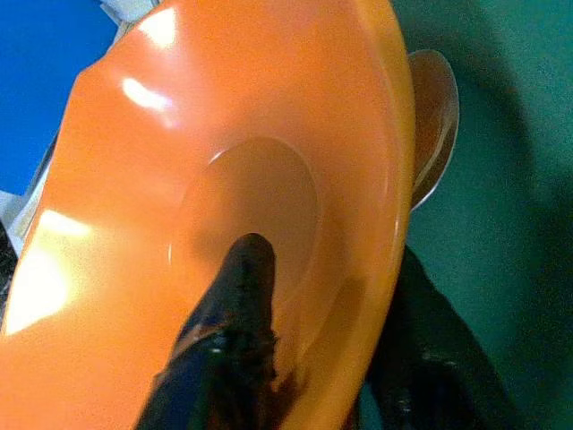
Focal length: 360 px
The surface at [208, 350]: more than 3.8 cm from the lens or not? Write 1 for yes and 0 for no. 1
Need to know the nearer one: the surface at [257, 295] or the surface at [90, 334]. The surface at [257, 295].
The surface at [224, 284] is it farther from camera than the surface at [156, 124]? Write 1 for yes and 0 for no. 0
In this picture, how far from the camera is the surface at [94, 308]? 17.8 cm.
